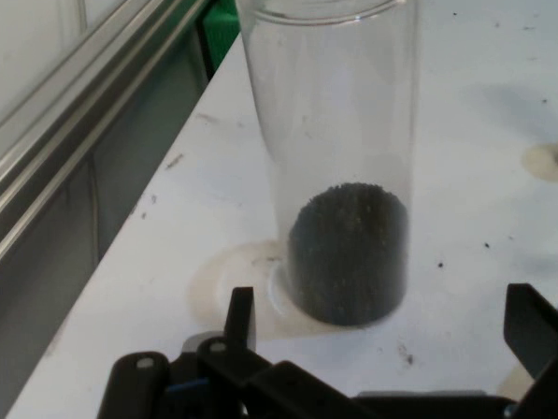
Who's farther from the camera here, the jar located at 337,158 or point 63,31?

Point 63,31.

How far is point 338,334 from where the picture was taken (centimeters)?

28.2 centimeters.

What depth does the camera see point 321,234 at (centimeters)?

24.4 centimeters.

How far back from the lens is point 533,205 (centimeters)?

32.8 centimeters.

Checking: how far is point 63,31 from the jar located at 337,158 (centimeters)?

47.2 centimeters.

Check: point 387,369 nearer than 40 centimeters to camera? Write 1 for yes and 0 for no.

1

